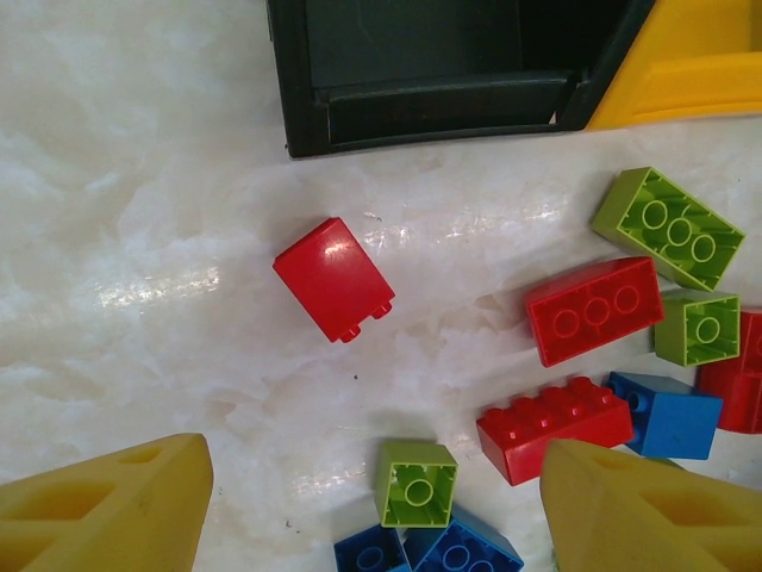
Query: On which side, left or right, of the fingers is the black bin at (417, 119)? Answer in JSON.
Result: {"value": "right"}
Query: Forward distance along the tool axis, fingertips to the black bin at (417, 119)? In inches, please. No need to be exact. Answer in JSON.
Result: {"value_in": 4}
